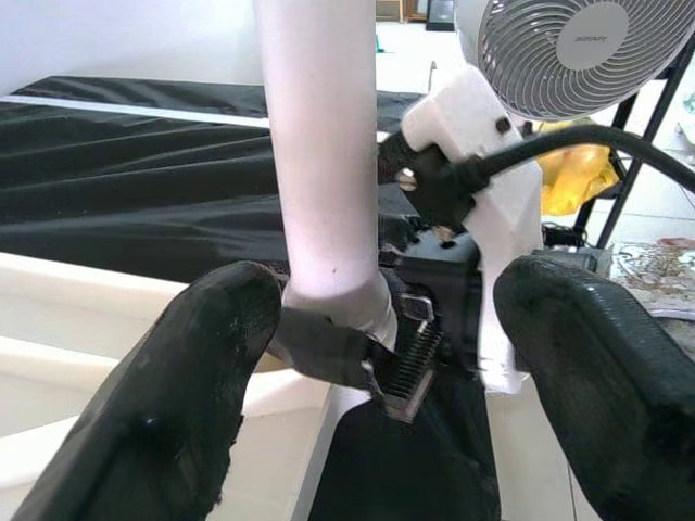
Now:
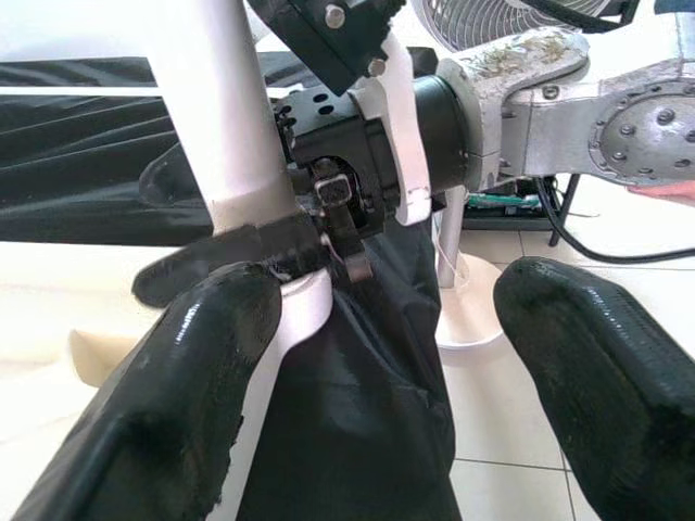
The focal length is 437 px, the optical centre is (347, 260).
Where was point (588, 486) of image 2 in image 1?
on the gripper
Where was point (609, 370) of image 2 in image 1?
on the gripper
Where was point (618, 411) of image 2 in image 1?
on the gripper
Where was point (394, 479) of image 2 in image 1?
out of view
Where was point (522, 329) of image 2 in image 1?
on the gripper
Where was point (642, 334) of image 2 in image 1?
on the gripper
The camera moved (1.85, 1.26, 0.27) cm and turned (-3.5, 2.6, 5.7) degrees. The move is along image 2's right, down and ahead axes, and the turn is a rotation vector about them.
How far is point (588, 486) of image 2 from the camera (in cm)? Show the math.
Same point in image 1: it moves with the camera, so can't triangulate
Depth ≈ 6.9 cm
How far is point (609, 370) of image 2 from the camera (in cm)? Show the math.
Same point in image 1: it moves with the camera, so can't triangulate
Depth ≈ 6.4 cm
